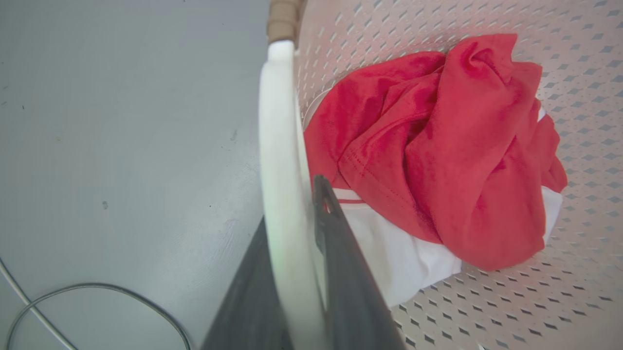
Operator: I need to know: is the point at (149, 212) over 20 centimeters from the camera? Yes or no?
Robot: yes
